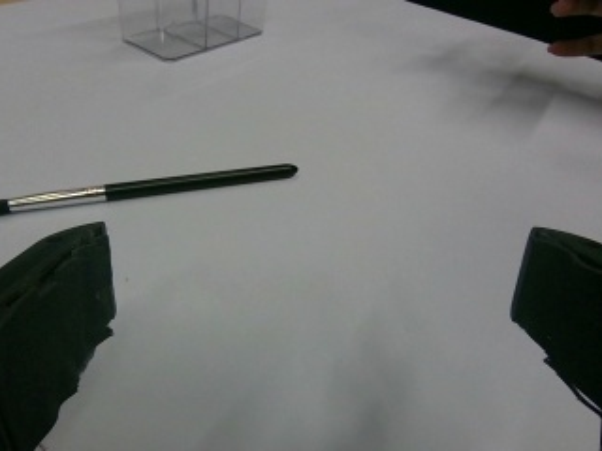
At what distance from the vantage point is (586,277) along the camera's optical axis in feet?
0.24

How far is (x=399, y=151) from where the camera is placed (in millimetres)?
276

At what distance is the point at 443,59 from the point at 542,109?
0.366 feet

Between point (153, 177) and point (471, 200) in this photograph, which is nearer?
point (153, 177)

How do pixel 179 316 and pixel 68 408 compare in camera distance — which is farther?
pixel 179 316

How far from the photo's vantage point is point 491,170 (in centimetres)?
27.9

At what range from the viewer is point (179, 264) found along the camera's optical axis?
0.17 m

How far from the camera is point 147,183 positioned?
19.9 centimetres

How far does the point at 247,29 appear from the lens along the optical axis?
37.8 centimetres

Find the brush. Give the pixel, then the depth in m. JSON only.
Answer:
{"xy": [140, 190], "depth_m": 0.197}

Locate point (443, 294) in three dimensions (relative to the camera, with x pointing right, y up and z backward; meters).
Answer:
(0.064, -0.031, -0.189)

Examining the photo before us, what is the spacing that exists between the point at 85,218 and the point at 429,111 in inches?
10.37

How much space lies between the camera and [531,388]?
0.16 meters

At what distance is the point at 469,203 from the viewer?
245 millimetres

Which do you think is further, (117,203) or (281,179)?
(281,179)

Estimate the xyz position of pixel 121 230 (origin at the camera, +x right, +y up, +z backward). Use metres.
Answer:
(-0.082, -0.002, -0.181)

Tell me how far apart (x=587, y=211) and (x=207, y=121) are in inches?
9.63

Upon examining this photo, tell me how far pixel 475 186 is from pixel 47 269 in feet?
0.81
